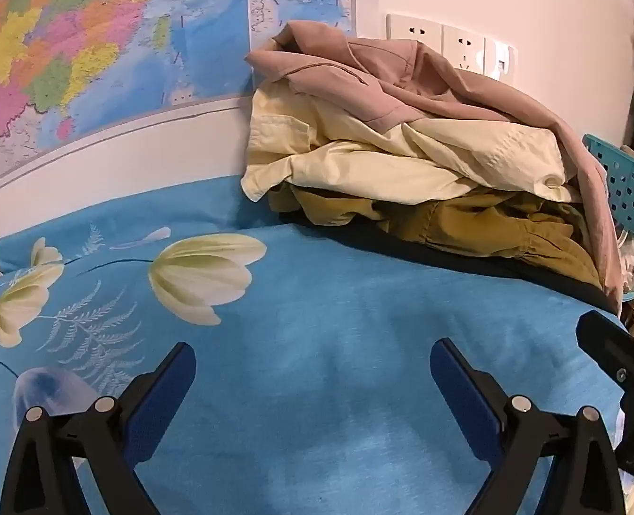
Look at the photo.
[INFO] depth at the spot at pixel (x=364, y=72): 259 millimeters
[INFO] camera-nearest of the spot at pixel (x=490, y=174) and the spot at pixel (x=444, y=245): the spot at pixel (x=490, y=174)
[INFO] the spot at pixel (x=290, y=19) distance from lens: 278 millimeters
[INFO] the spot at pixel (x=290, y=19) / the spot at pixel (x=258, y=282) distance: 332 millimeters
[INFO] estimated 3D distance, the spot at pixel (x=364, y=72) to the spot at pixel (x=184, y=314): 311 millimeters
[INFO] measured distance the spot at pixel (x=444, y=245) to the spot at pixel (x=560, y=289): 177 millimeters
